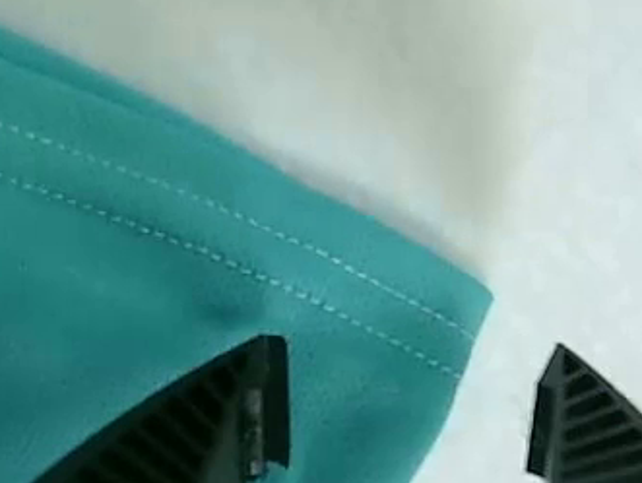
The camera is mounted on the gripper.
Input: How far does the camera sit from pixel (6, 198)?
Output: 144 mm
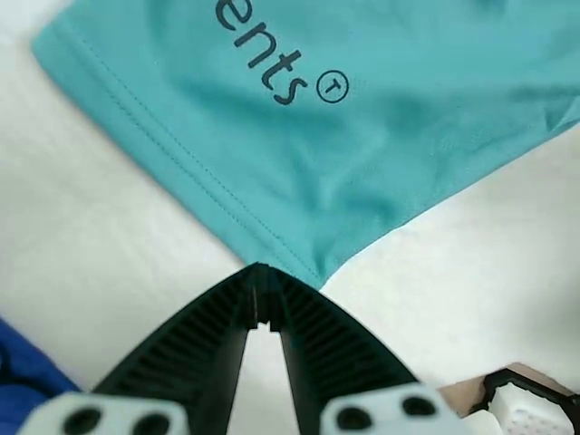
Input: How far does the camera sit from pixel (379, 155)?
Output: 179 mm
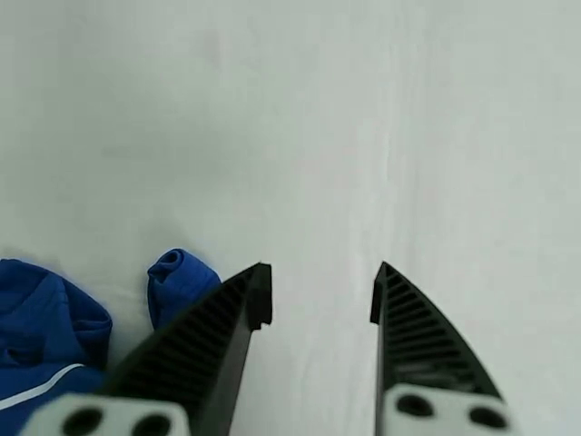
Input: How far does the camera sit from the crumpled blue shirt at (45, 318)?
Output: 232 mm
